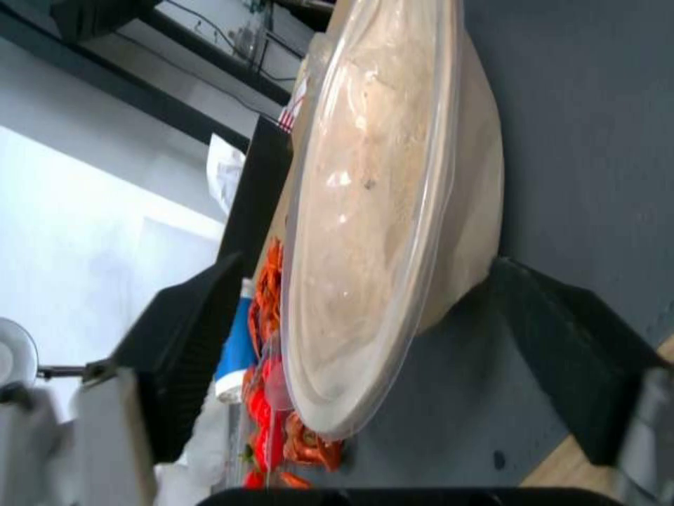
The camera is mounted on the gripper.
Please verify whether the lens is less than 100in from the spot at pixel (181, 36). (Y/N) Y
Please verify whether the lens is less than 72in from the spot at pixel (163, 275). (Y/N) Y
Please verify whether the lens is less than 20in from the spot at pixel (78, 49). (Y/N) N
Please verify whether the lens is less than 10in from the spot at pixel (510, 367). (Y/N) Y
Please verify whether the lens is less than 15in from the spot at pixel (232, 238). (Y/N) N
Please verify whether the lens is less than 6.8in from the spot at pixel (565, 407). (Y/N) Y
